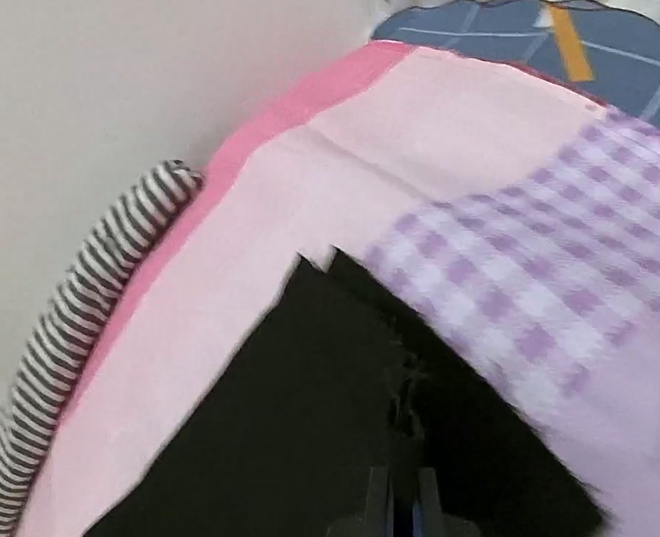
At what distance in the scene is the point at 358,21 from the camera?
62.9 centimetres

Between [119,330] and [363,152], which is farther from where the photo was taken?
[119,330]

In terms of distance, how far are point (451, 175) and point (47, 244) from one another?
1.821 feet

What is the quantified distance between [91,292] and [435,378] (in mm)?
473

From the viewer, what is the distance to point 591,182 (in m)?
0.237

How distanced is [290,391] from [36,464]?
53.2 cm

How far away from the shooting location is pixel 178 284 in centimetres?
41.7

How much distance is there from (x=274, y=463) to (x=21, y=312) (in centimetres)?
58.8

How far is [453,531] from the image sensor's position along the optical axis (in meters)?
0.082

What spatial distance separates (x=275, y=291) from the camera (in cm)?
29.5

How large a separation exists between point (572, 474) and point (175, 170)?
1.657 feet

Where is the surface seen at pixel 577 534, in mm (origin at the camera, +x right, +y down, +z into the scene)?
(73, 77, 105)

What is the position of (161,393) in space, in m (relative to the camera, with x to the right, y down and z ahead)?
(-0.134, 0.091, 0.335)

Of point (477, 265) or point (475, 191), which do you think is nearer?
point (477, 265)

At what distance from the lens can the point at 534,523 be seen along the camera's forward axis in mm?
113

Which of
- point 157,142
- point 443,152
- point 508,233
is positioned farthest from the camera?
point 157,142

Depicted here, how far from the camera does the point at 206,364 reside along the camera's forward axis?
30.8cm

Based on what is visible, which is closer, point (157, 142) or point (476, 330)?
point (476, 330)

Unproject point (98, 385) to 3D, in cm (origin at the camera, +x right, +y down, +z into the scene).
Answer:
(-26.0, 11.4, 45.2)

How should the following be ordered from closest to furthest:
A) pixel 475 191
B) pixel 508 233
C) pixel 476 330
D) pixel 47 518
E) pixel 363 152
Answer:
pixel 476 330
pixel 508 233
pixel 475 191
pixel 363 152
pixel 47 518

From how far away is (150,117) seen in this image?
1.881 feet

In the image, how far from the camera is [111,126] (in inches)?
21.85

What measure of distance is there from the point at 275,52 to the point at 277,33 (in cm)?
3.0
